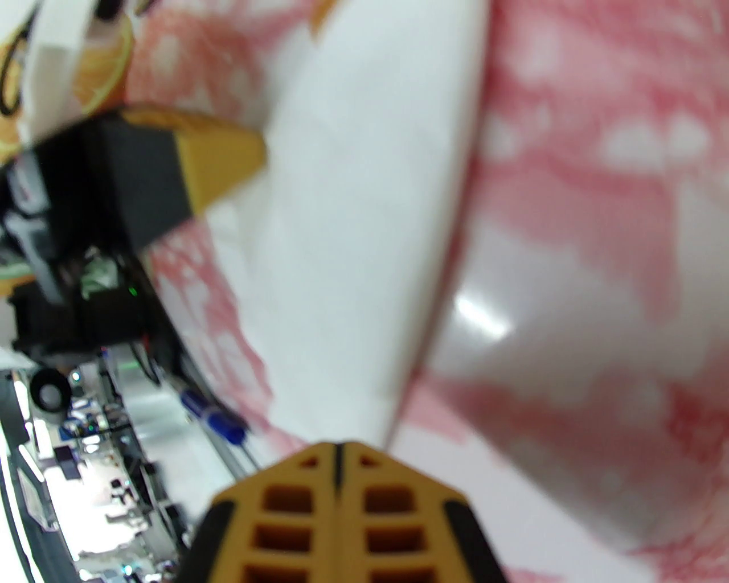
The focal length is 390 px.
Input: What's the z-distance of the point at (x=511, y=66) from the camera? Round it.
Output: The camera is 8 cm from the point at (x=511, y=66).
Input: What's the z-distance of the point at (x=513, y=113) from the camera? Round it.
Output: The camera is 8 cm from the point at (x=513, y=113).
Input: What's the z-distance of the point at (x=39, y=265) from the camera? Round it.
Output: The camera is 11 cm from the point at (x=39, y=265).
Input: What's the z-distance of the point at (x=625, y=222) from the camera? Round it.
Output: The camera is 6 cm from the point at (x=625, y=222).
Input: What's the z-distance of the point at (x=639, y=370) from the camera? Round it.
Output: The camera is 6 cm from the point at (x=639, y=370).
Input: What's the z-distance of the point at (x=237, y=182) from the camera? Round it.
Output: The camera is 14 cm from the point at (x=237, y=182).
